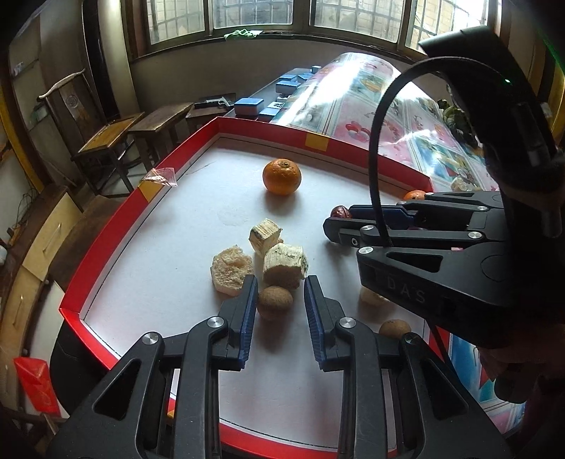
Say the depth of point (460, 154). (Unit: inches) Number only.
12.1
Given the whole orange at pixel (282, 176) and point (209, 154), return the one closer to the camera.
whole orange at pixel (282, 176)
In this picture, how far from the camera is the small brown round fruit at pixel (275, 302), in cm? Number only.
11.3
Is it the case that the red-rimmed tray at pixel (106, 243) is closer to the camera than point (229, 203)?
Yep
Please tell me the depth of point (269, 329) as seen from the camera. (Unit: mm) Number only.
127
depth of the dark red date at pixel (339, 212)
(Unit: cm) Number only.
16.6
